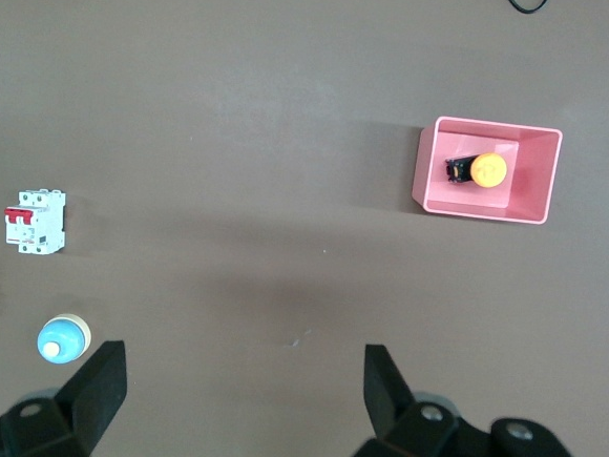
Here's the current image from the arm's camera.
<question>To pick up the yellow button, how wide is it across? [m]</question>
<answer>0.041</answer>
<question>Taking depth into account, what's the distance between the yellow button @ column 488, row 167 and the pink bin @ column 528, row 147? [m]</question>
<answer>0.101</answer>
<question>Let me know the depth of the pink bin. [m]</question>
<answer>0.503</answer>
